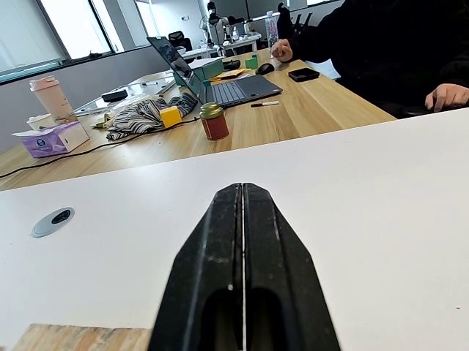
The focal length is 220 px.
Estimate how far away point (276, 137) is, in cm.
44.6
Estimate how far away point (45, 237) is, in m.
0.30
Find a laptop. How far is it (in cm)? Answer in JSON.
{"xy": [233, 93], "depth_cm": 76.3}
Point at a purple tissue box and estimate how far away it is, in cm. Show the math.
Pixel: (61, 139)
Endpoints: (50, 128), (56, 154)
Size in the image = sqrt((56 - 50)^2 + (154 - 128)^2) = 27 px
Real size: about 7.3 cm
Distance from the camera = focal length * real size / size in the image = 220 * 7.3 / 27 = 59.5 cm
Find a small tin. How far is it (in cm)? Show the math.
Pixel: (212, 113)
Endpoints: (208, 103), (220, 139)
Size in the image = sqrt((220 - 208)^2 + (139 - 103)^2) = 38 px
Real size: about 8.1 cm
Distance from the camera = focal length * real size / size in the image = 220 * 8.1 / 38 = 46.9 cm
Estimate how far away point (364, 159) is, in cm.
30.9
